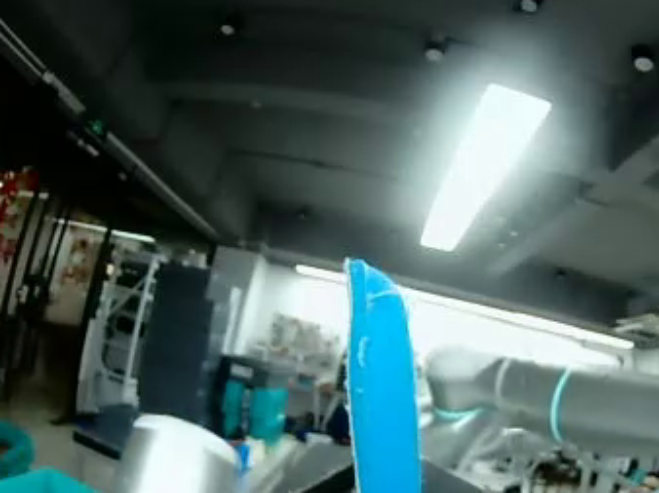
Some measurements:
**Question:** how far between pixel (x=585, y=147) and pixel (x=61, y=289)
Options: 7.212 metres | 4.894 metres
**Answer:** 4.894 metres

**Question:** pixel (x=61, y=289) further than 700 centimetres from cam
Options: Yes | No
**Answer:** No

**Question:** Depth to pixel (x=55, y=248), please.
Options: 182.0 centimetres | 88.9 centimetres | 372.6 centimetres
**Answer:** 372.6 centimetres

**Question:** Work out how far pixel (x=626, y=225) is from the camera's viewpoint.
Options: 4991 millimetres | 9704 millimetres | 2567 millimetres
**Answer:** 2567 millimetres

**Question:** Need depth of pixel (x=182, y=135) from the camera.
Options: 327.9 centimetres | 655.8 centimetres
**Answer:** 327.9 centimetres

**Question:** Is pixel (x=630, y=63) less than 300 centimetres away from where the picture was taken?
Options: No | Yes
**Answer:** Yes

